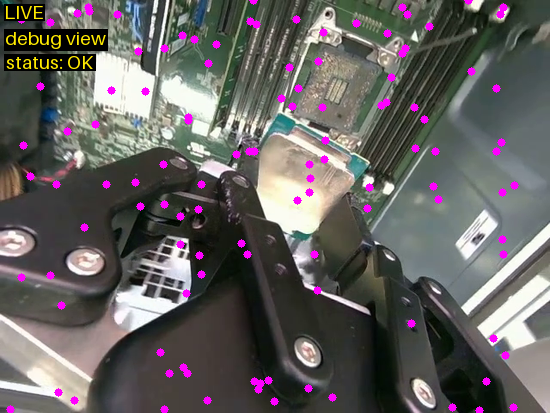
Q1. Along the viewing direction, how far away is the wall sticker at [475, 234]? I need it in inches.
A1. 8.4 in

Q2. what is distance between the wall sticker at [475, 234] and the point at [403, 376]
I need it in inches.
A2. 7.0 in

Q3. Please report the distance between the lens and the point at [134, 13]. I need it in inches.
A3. 9.0 in

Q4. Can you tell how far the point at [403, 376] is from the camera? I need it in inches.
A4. 2.7 in

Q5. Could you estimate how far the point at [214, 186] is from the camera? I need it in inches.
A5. 4.4 in

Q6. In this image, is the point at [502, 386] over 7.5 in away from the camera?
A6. No

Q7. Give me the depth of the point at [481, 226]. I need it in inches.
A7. 8.3 in

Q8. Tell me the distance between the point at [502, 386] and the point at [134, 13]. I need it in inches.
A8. 10.7 in

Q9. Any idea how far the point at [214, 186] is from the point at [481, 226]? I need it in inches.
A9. 7.1 in

